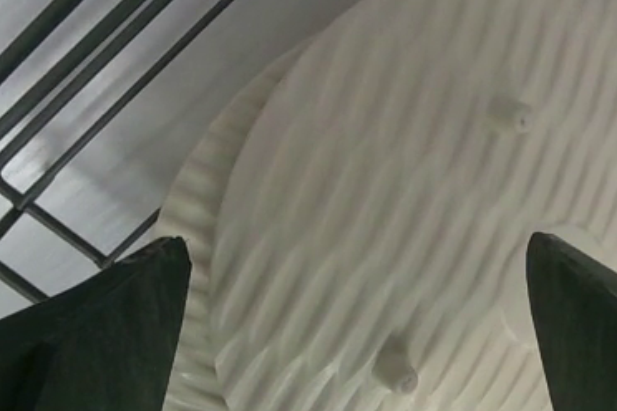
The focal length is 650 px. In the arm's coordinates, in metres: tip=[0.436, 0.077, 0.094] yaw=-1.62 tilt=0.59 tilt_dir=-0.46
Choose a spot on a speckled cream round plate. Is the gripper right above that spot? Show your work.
Speckled cream round plate: pixel (510, 93)
Where the gripper would land: (344, 235)
Offset right in the image ≈ 0.047 m
Offset up in the image ≈ 0.029 m
Image right, in the arm's axes = (cos(yaw), sin(yaw)) = (cos(-1.62), sin(-1.62)) = (-0.049, -0.999)
Image up, in the arm's axes = (-sin(yaw), cos(yaw)) = (0.999, -0.049)
Move = offset right * image right + offset up * image up = 0.047 * (-0.049, -0.999) + 0.029 * (0.999, -0.049) = (0.027, -0.048) m
Goal = tip + move = (0.436, 0.077) + (0.027, -0.048) = (0.463, 0.029) m
Distance to move = sqrt(0.027^2 + (-0.048)^2) = 0.055 m
Lined up (within 0.02 m)? 0.055 >= 0.02, so no
